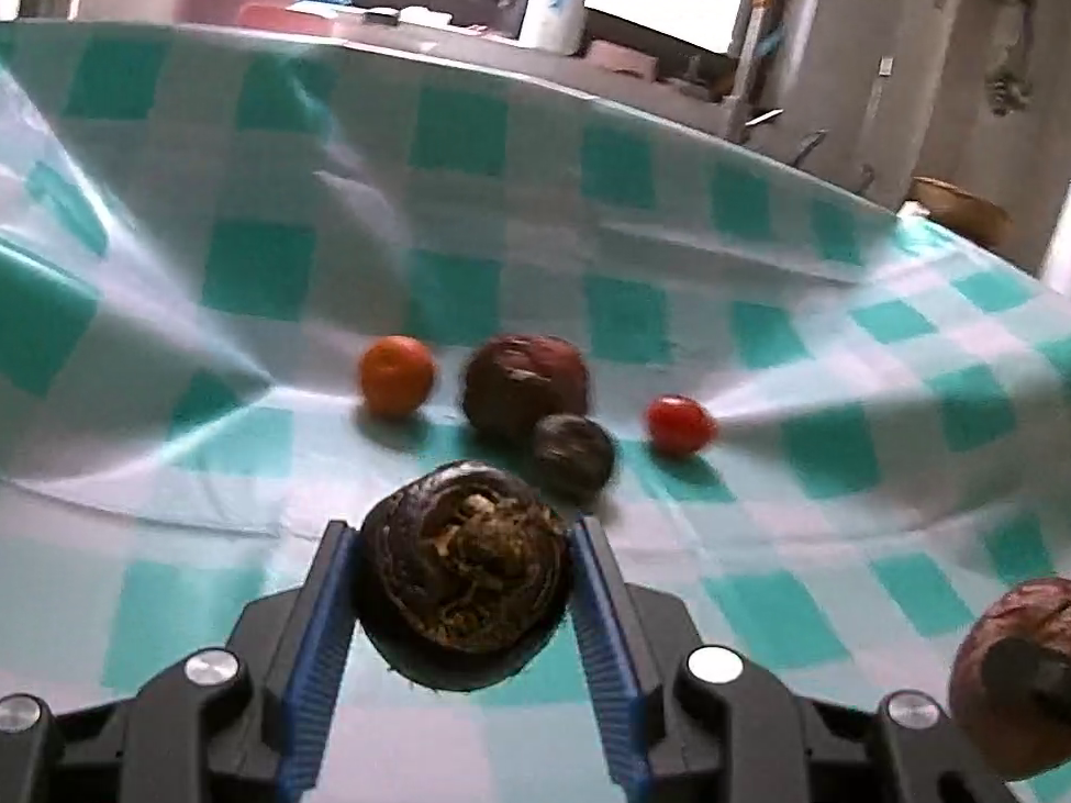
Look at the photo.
**Question:** Which side of the orange tangerine located at x=398, y=375 is the inner side, facing the red cherry tomato located at x=679, y=424, in the image, left or right?
1) right 2) left
**Answer:** 1)

**Question:** Treating the image as a 2D array with row 0 at the bottom, is the wrinkled dark red fruit located at x=525, y=381 in a lower-numbered row than the dark brown round fruit located at x=465, y=573?
1) no 2) yes
**Answer:** 1)

**Question:** In normalised coordinates running from -1 at the right edge to +1 at the left edge, is the green-and-white checked plastic cloth located at x=31, y=310's horizontal coordinate positive or negative?
1) positive 2) negative
**Answer:** 1)

**Question:** If this photo were flipped horizontally, which side would the green-and-white checked plastic cloth located at x=31, y=310 be on, left or right?
1) right 2) left
**Answer:** 1)

**Question:** With pixel x growing to the right, is the x of the small dark fruit located at x=573, y=453 minus the x of the orange tangerine located at x=398, y=375 negative or positive?
1) negative 2) positive
**Answer:** 2)

